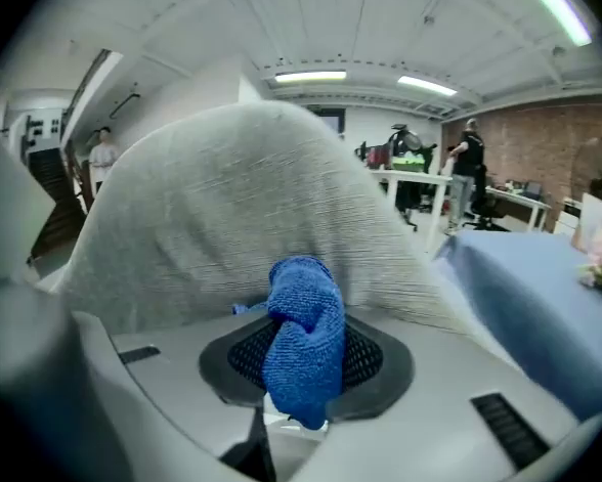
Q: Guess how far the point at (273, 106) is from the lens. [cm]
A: 10.1 centimeters
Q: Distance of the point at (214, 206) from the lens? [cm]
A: 12.6 centimeters
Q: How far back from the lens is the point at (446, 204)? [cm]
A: 307.4 centimeters
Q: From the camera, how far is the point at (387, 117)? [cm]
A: 325.4 centimeters
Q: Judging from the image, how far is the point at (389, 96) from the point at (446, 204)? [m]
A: 3.202 meters
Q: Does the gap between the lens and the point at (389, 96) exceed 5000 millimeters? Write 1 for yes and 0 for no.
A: 0
